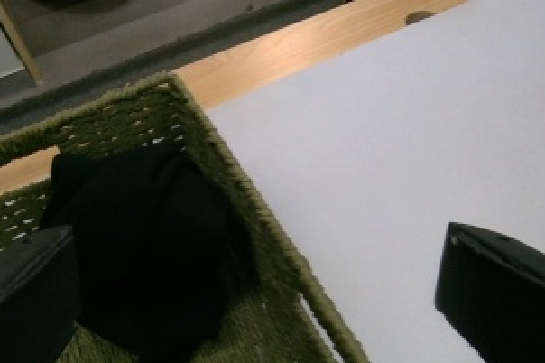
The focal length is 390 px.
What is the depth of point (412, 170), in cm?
34.5
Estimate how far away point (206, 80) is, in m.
0.45
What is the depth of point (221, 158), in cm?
21.6
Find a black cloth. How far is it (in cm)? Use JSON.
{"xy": [143, 208], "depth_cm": 19.7}
